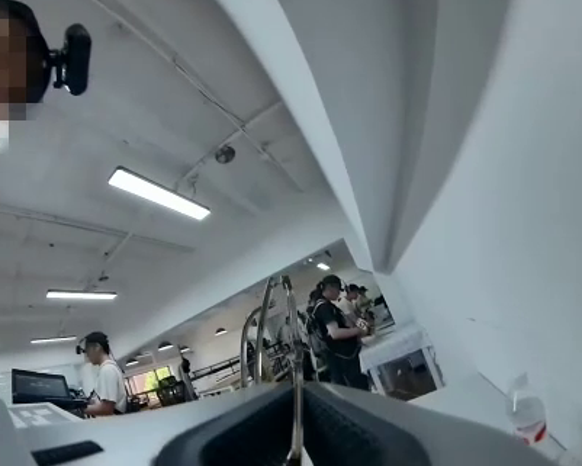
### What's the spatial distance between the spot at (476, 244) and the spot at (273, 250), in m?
3.11

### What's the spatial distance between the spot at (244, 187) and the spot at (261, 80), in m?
1.54

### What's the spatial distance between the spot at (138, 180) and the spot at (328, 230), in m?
2.50

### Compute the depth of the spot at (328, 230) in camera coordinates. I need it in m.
3.31

